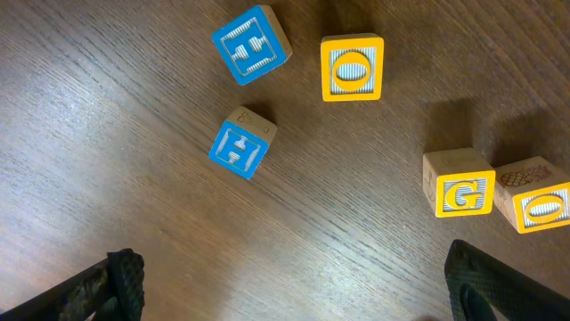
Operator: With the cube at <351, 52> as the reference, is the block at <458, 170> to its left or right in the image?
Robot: right
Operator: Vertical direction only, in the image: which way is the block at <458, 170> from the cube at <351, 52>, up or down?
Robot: down
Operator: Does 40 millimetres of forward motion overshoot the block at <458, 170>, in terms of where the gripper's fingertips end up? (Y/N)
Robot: N
